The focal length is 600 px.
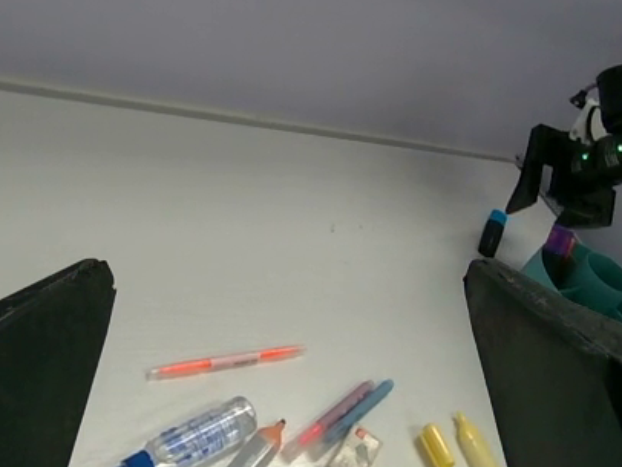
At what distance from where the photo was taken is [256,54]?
2.578ft

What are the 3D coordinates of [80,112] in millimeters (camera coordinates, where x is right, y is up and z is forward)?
(-268, 141, 688)

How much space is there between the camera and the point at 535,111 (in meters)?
1.039

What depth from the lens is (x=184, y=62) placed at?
2.500ft

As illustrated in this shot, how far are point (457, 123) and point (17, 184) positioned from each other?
0.695 metres

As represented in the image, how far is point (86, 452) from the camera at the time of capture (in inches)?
17.02

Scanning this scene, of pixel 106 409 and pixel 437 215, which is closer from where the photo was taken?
pixel 106 409

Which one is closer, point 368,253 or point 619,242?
point 368,253

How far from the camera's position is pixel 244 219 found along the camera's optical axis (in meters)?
0.671

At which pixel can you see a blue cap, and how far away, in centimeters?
[498, 216], 84.3 centimeters

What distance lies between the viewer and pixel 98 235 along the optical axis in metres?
0.574

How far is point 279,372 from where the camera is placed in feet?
1.794

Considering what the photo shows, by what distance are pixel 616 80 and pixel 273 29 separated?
413mm

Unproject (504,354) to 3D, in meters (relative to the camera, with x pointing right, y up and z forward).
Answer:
(0.040, -0.025, 0.125)

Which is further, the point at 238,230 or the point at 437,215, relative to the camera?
the point at 437,215

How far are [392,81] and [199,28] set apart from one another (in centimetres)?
30.8

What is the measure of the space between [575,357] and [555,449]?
1.9 cm

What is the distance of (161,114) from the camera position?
29.52 inches
